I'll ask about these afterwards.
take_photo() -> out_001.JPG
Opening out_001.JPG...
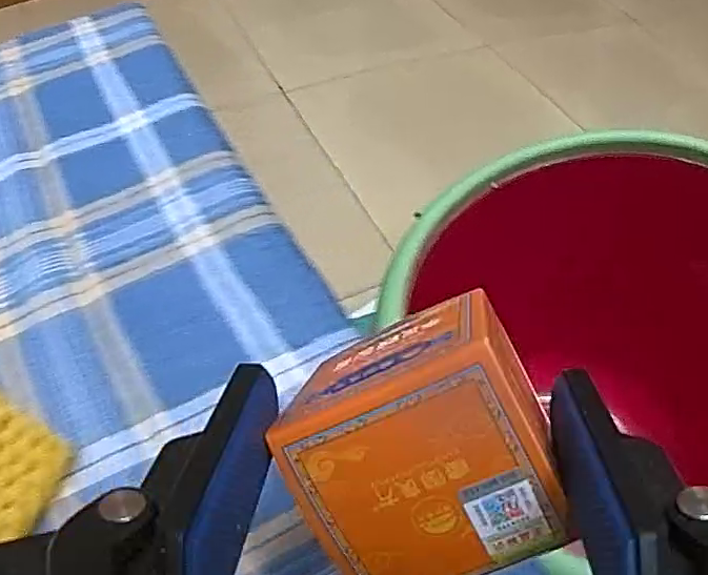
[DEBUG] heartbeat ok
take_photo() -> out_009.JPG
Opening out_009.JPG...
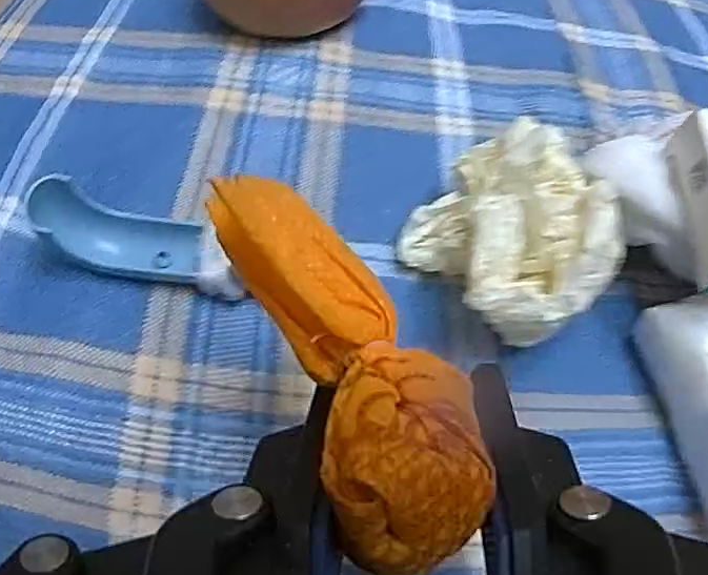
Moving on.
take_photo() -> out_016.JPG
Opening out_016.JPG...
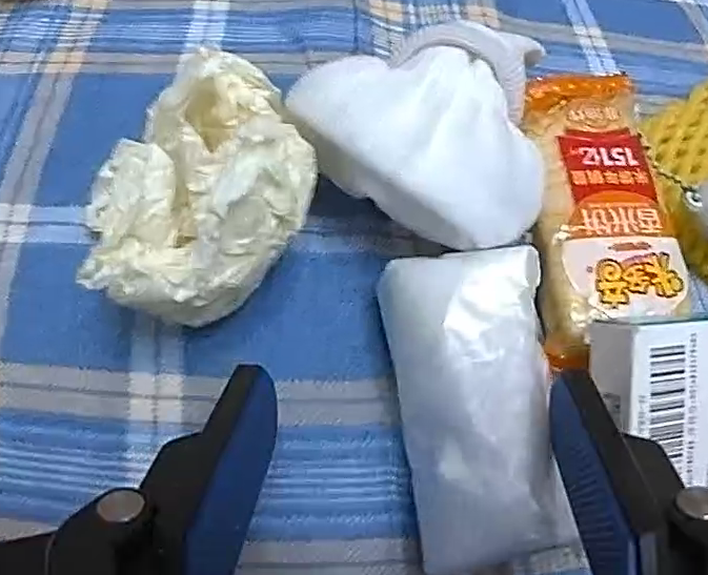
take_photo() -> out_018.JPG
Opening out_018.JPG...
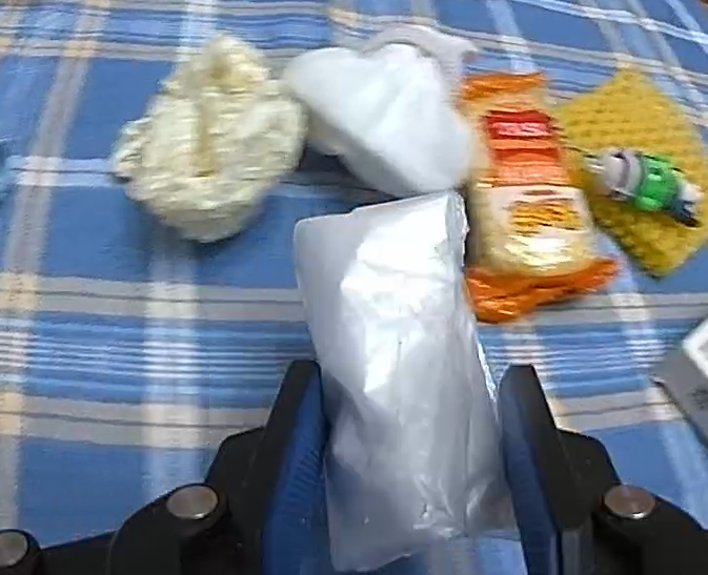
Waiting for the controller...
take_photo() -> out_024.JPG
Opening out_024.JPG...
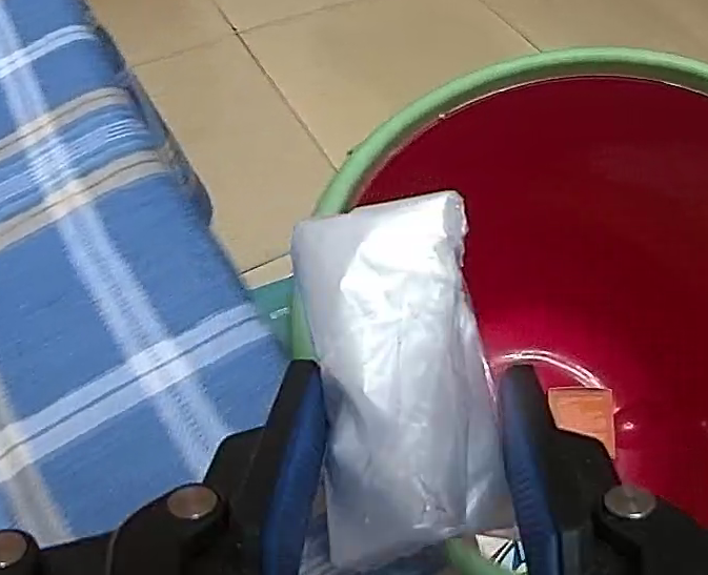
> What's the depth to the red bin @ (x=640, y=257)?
0.35 m
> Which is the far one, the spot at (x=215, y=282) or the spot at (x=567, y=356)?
The spot at (x=567, y=356)
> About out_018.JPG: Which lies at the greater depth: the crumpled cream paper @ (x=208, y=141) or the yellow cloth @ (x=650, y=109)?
The yellow cloth
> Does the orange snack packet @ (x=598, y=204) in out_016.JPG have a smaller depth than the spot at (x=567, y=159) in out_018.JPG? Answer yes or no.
Yes
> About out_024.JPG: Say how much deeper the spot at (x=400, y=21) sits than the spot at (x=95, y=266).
1.00 m
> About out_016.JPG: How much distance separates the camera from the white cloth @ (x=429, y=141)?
0.14 m
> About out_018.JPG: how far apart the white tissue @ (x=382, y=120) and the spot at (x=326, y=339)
0.09 m
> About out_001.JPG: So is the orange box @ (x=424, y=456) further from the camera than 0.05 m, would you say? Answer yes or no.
Yes
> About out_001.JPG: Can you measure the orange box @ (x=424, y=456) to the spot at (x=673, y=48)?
1.69 m
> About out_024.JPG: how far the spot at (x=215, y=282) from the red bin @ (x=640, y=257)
0.27 m
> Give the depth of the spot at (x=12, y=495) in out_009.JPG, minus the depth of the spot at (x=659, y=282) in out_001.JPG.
-0.24 m
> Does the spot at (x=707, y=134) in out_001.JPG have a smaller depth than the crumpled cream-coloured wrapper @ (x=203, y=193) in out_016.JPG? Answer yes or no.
No
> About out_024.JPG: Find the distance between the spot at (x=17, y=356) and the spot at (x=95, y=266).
0.03 m
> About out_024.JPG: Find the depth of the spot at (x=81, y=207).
0.19 m
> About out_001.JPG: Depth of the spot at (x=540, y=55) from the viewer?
1.37 m
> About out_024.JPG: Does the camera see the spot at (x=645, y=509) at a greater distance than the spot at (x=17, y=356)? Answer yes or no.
No
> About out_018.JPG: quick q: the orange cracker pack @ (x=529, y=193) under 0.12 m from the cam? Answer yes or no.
No
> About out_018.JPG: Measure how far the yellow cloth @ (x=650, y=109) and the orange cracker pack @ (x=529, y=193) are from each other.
0.10 m
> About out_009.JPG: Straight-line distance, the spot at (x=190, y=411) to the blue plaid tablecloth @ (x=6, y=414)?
0.05 m
